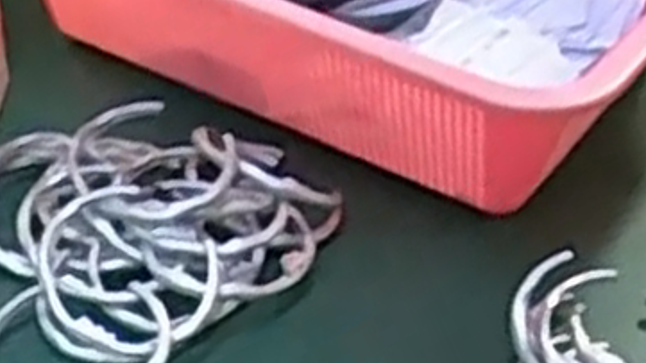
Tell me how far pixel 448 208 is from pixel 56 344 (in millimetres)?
162

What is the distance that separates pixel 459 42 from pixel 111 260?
18.0 centimetres

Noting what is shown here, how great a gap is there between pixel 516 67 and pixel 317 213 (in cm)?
11.7

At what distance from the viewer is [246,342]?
45.5 cm

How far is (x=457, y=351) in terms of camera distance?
45.5cm

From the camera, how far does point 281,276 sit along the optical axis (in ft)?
1.514

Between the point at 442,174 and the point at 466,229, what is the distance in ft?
0.076

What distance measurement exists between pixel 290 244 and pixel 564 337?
0.347 ft

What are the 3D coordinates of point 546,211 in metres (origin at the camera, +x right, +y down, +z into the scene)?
(0.087, 0.012, 0.508)

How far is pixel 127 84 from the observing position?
58.1 centimetres

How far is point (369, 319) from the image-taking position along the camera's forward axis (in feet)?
1.537

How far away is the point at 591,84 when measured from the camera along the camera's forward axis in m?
0.462

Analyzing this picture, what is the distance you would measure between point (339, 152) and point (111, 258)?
0.112 metres

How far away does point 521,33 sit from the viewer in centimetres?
56.0

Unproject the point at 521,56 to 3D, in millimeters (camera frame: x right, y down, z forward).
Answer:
(85, -54, 555)

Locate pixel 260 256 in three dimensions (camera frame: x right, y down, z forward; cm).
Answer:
(-2.3, 2.7, 47.8)

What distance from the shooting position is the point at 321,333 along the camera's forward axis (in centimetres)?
46.3

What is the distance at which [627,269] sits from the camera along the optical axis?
49.2cm
